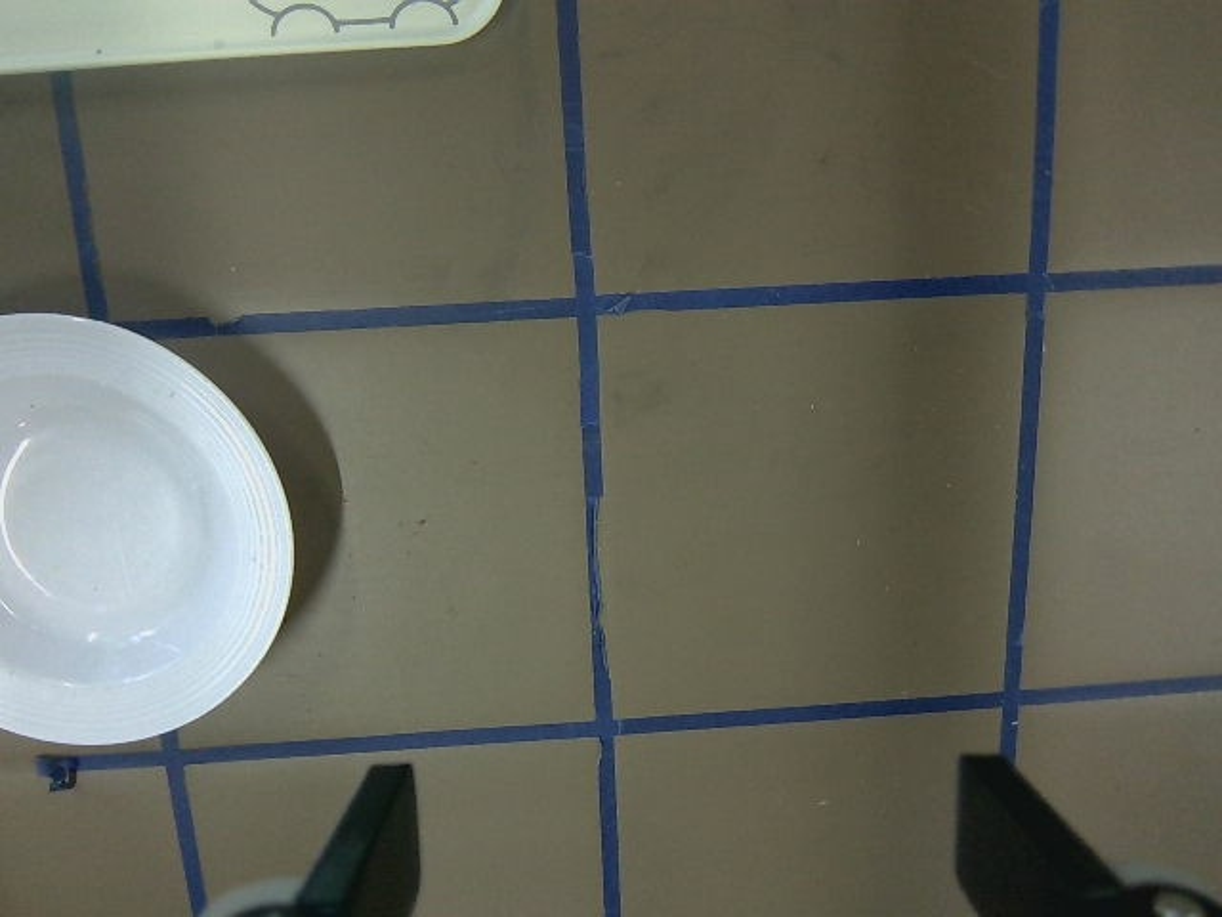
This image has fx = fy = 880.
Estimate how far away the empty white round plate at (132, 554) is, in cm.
46.8
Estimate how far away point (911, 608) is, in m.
0.504
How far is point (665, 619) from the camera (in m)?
0.498
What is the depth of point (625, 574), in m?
0.491
